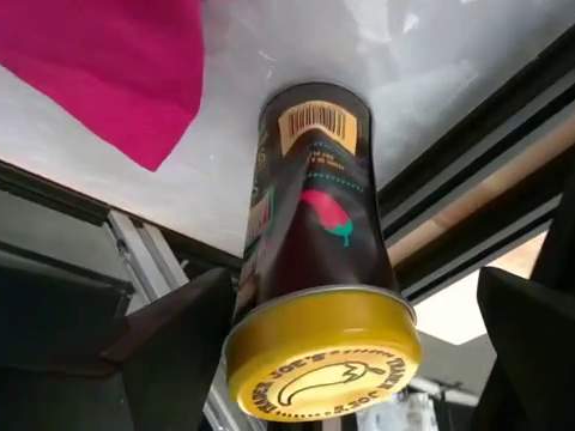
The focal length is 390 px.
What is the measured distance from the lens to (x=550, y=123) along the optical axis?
144mm

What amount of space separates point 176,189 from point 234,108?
0.204 feet

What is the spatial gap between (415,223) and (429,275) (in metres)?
0.049

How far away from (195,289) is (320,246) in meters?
0.032

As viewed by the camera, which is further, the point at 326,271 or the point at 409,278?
the point at 409,278

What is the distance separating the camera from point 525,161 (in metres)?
0.170

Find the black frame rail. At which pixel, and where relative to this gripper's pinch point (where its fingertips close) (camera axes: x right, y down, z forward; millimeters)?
(500, 218), offset (91, -18, 86)

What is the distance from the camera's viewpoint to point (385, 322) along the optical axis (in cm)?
8.7

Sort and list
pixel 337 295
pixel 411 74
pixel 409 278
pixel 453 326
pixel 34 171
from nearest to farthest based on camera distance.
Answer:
pixel 337 295 → pixel 411 74 → pixel 34 171 → pixel 409 278 → pixel 453 326

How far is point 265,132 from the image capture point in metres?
0.149

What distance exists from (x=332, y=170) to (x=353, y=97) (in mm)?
49

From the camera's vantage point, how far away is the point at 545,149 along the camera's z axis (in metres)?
0.164

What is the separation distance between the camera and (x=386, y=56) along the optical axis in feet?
0.475

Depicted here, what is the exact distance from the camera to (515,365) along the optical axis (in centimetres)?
8.4

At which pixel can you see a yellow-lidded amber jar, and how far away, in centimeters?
(315,253), 9.7 centimeters

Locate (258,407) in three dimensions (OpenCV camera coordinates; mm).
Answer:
(-7, 48, 97)

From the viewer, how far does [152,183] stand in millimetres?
204

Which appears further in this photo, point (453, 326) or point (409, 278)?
point (453, 326)

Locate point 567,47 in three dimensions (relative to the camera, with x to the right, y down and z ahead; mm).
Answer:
(102, -62, 133)
